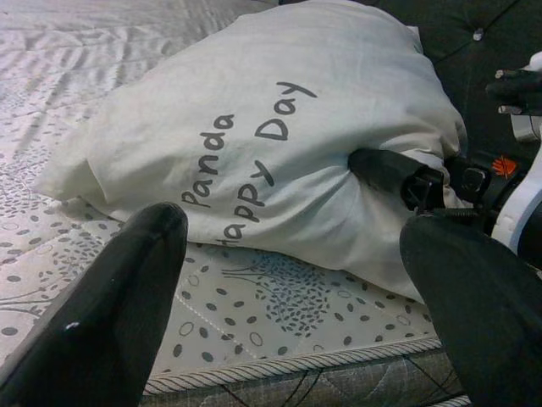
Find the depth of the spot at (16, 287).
Around 229 mm.
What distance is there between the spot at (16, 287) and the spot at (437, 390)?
Around 315 mm.
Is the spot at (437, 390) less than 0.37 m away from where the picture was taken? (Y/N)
Y.
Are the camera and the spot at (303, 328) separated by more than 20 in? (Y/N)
N.
